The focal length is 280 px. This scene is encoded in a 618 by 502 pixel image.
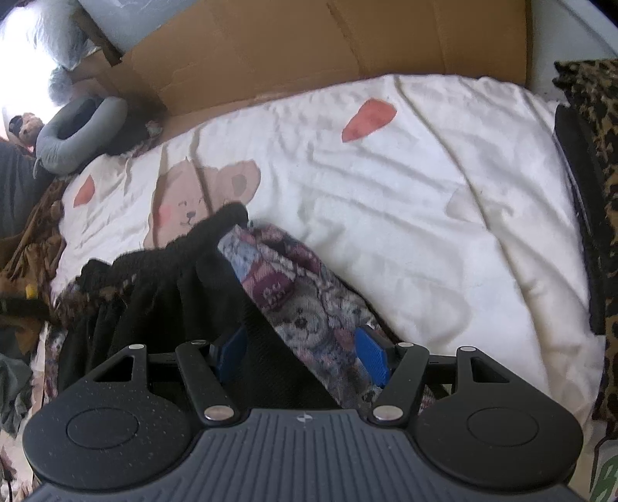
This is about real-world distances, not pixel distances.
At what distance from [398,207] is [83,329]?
39.5 centimetres

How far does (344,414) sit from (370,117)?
1.025 ft

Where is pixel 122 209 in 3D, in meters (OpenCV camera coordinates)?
(-0.318, -0.091, 0.422)

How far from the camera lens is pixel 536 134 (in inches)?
7.54

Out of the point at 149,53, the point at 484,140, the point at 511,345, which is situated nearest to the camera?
the point at 511,345

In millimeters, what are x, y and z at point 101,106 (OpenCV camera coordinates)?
(-513, -389, 504)

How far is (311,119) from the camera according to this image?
332 mm

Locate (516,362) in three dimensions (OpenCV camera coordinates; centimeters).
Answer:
(12.8, 6.1, 13.3)

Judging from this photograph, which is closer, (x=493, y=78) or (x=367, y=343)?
(x=367, y=343)

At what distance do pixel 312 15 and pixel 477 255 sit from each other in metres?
0.354

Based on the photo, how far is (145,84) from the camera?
1.717 ft

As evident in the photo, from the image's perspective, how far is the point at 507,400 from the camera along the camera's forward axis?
0.053 meters

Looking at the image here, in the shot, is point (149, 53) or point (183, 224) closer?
point (183, 224)

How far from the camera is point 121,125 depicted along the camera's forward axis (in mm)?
536

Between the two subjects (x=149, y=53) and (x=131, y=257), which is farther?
(x=149, y=53)

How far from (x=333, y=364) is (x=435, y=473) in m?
0.125

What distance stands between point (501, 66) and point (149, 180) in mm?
546

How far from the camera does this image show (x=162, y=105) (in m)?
0.591

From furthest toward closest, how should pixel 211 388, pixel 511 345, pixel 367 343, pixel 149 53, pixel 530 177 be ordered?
pixel 149 53 → pixel 530 177 → pixel 511 345 → pixel 367 343 → pixel 211 388

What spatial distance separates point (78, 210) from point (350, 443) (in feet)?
2.198

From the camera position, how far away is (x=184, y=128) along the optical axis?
0.530 m

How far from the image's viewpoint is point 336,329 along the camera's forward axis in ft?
0.553

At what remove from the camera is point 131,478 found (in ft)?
0.105
